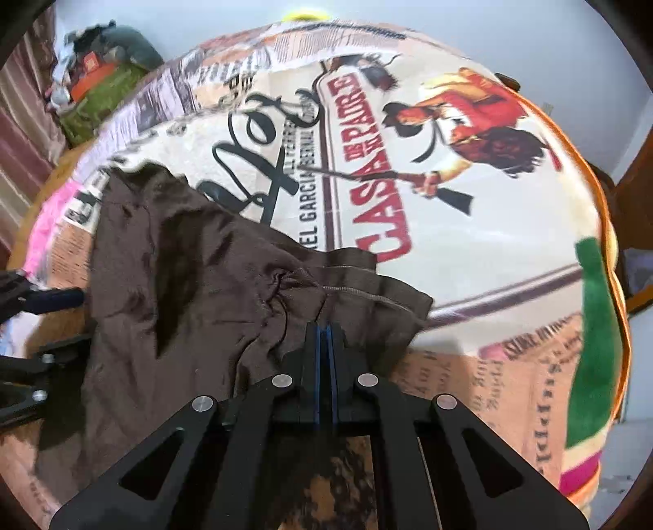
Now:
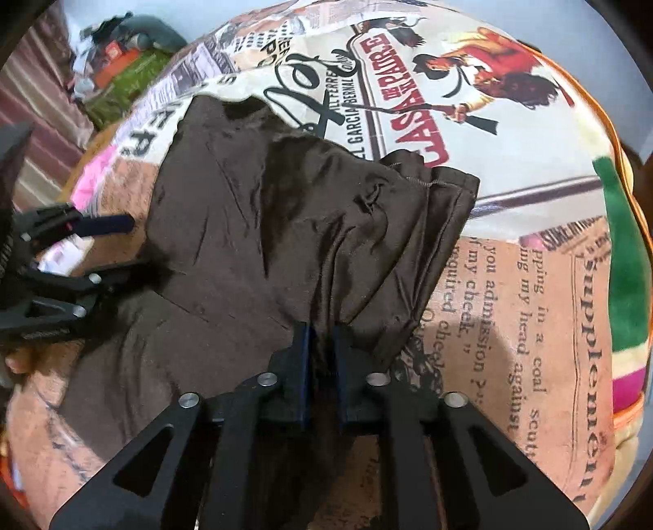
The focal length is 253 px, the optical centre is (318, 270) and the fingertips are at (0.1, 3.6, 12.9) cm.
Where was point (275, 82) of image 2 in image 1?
[227, 136]
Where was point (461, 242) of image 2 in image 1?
[413, 359]
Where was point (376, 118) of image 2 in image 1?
[334, 186]
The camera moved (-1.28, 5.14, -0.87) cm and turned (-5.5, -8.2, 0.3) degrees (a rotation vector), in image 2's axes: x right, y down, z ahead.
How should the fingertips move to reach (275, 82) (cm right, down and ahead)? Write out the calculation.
In image 1: (227, 136)
Lens distortion: too large to triangulate
Depth by eye: about 20.6 cm
Right of the camera: about -4.4 cm
Down from the camera: about -19.6 cm
Offset = (right, down, depth) - fingertips = (-4.4, -19.6, 20.6) - (0.1, 3.6, 12.9) = (-4.5, -23.2, 7.7) cm
Between the fingers? no
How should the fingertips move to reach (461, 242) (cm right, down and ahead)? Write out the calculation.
In image 1: (413, 359)
Lens distortion: too large to triangulate
Depth by eye: about 12.8 cm
Right of the camera: about 8.2 cm
Down from the camera: about -1.6 cm
Offset = (right, down, depth) - fingertips = (8.2, -1.6, 12.8) - (0.1, 3.6, 12.9) = (8.1, -5.2, -0.1) cm
Between the fingers? no
